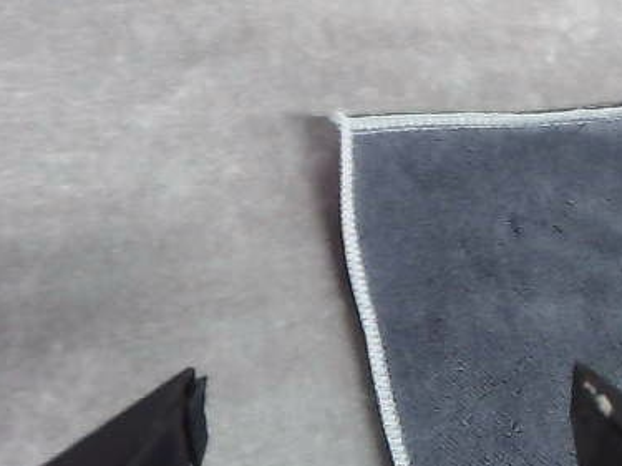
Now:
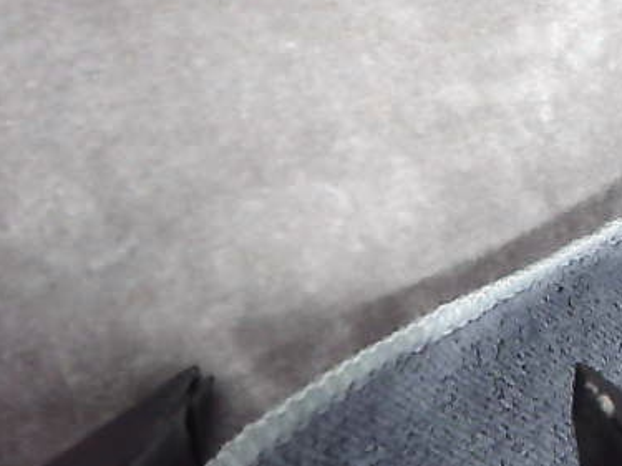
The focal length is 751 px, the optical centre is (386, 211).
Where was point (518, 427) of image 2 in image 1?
[507, 186]
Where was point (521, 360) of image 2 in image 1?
[513, 160]
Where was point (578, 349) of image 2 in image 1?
[549, 169]
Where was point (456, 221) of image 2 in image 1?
[487, 92]
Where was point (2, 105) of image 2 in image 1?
out of view
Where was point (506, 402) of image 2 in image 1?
[503, 174]
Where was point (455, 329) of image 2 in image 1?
[477, 127]
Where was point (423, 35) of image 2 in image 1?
[480, 7]
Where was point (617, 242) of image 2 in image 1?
[583, 124]
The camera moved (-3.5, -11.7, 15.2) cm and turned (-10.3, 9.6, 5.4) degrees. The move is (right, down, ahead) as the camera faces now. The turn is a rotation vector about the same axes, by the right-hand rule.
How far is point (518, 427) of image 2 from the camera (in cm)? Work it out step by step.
Same point in image 1: (507, 186)
Lens distortion: small
Corrected for the turn = (507, 186) rotated by (10.3, -9.6, -5.4) degrees = (372, 44)
Disparity in y = 44 - 427 = -383 px
Pixels from centre = 44 - 211 = -167 px
Depth = (focal length * move down - pixels from centre * move ahead) / disparity = (751 * (-11.7) - (-167) * 15.2) / (-383) = (-8786.7 - (-2538.4)) / (-383) = -6248.3 / (-383) = 16.3 cm
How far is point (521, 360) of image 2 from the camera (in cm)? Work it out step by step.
Same point in image 1: (513, 160)
Lens distortion: small
Corrected for the turn = (513, 160) rotated by (10.3, -9.6, -5.4) degrees = (376, 17)
Disparity in y = 17 - 360 = -343 px
Pixels from centre = 17 - 211 = -194 px
Depth = (focal length * move down - pixels from centre * move ahead) / disparity = (751 * (-11.7) - (-194) * 15.2) / (-343) = (-8786.7 - (-2948.8)) / (-343) = -5837.9 / (-343) = 17.0 cm
